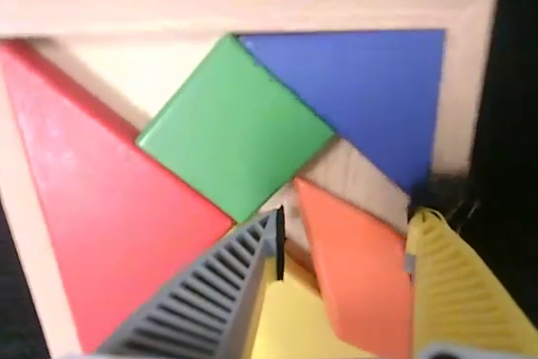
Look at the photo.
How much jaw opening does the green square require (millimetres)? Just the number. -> 35
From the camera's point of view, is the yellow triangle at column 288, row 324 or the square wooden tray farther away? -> yellow triangle
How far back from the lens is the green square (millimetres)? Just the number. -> 111
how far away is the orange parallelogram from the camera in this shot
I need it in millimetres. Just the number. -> 130
